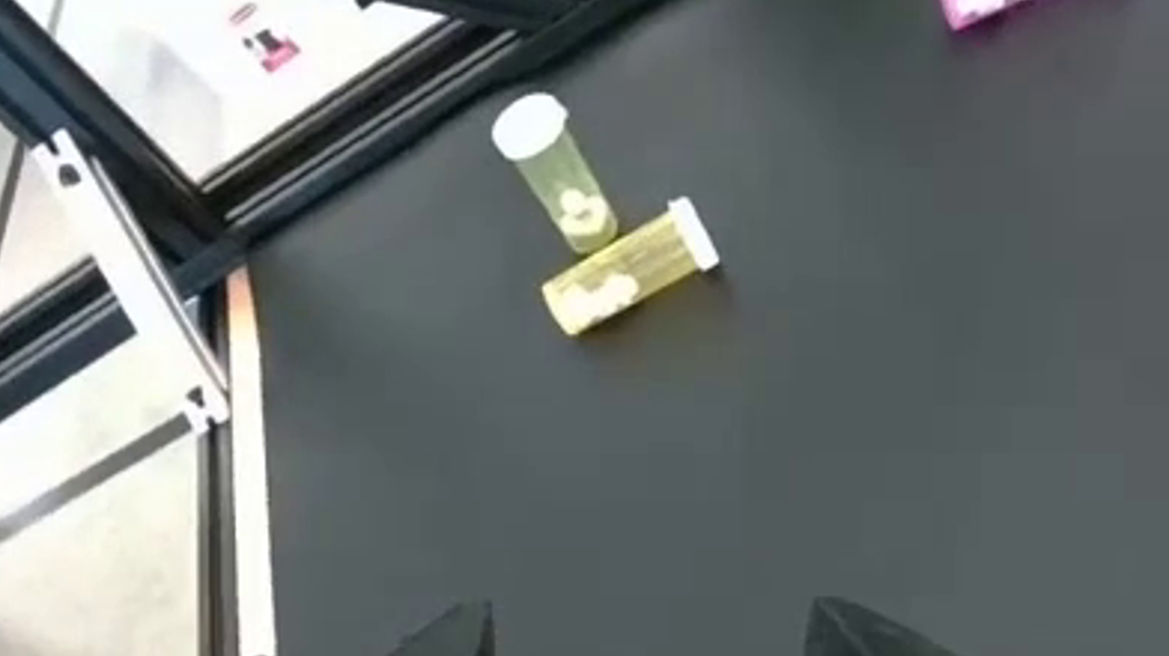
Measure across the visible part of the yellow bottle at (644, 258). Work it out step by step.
Physical size: about 6.3 cm
Endpoints: (549, 306), (704, 229)
Size in the image = sqrt((704 - 549)^2 + (306 - 229)^2) = 173 px
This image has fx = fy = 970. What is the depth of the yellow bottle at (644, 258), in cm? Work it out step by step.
Distance = focal length * physical size / size in the image = 970 * 6.3 / 173 = 35.3 cm
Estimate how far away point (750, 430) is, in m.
0.31
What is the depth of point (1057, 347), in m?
0.28
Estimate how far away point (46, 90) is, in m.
0.43
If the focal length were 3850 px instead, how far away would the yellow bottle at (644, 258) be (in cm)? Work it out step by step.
Distance = focal length * physical size / size in the image = 3850 * 6.3 / 173 = 140.2 cm
